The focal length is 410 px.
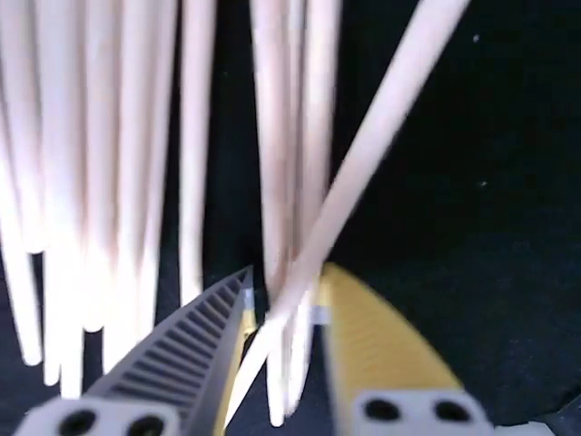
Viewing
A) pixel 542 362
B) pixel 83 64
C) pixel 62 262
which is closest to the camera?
pixel 83 64

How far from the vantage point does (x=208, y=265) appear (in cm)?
11.9

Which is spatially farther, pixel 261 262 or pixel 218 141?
pixel 261 262

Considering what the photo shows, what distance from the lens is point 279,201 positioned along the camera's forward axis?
0.350ft

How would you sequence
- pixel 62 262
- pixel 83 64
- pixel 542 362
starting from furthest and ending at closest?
pixel 542 362 > pixel 62 262 > pixel 83 64

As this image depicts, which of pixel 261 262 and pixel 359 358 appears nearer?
pixel 359 358

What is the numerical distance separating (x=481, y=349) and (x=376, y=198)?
8.2 cm

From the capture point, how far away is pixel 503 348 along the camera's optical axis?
15.0 centimetres

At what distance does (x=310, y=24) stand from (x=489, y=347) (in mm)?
129

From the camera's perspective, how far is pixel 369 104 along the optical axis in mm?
95

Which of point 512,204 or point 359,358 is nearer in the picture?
point 359,358

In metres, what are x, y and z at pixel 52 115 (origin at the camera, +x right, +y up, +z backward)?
(-0.049, 0.021, -0.089)

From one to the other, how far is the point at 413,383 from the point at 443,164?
5.4 centimetres

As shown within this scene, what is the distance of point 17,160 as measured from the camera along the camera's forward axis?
0.310 feet

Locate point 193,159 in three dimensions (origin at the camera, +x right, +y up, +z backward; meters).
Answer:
(-0.021, 0.013, -0.098)

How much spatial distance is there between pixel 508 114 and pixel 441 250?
0.137 ft

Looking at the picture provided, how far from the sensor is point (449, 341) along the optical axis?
0.15 m

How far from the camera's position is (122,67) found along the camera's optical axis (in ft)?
0.28

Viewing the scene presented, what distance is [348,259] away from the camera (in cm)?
12.1

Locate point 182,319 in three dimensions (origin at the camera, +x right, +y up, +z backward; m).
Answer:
(-0.023, -0.026, -0.100)

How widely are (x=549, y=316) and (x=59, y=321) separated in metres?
0.16

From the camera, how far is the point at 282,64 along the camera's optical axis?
88mm
